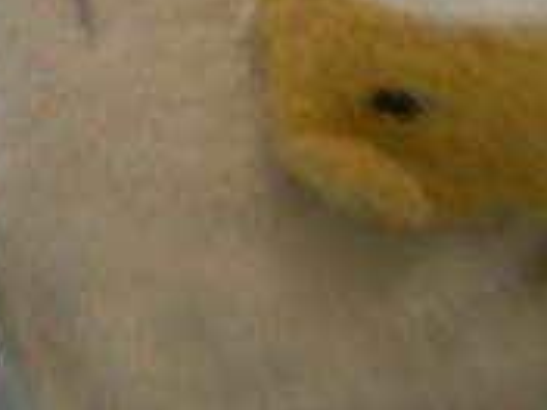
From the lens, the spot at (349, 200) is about 11.0 cm away.
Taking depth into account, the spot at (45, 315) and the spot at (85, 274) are 0.9 cm apart.
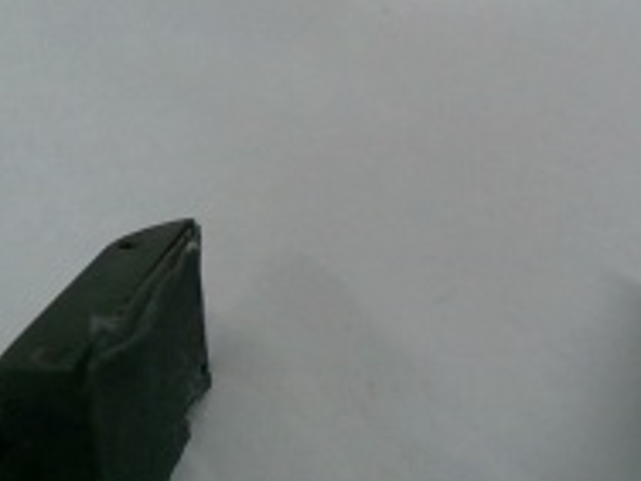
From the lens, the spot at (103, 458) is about 6.6 cm away.
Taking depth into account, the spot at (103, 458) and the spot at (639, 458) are 7.0 cm apart.
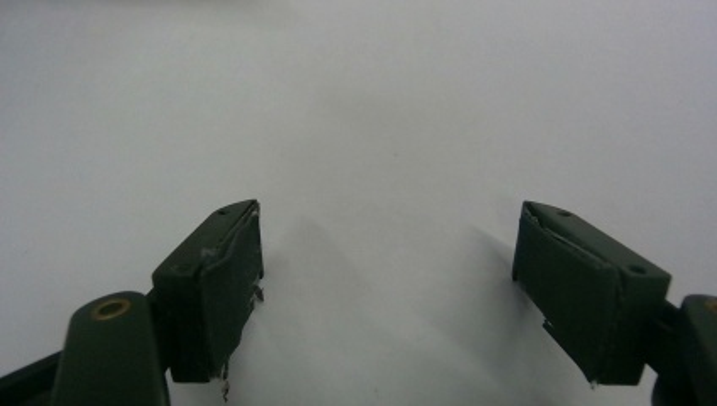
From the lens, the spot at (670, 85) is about 14.7 cm away.
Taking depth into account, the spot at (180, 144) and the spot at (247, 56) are 4.8 cm apart.
